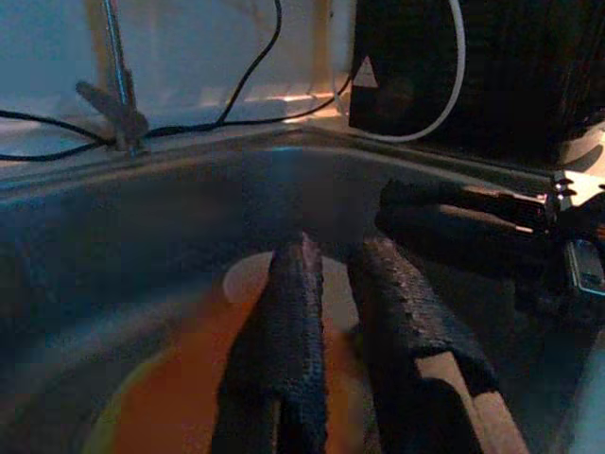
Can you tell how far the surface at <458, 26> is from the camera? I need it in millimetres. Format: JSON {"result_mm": 341}
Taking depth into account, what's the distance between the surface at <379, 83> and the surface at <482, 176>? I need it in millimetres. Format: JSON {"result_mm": 195}
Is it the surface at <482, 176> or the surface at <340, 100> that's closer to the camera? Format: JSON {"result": "surface at <482, 176>"}
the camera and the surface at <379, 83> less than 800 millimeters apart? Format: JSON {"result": true}
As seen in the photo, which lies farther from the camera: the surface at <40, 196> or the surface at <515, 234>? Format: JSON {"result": "surface at <40, 196>"}
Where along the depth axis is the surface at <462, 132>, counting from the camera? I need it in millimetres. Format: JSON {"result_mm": 459}
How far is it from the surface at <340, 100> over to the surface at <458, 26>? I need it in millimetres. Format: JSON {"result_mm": 284}
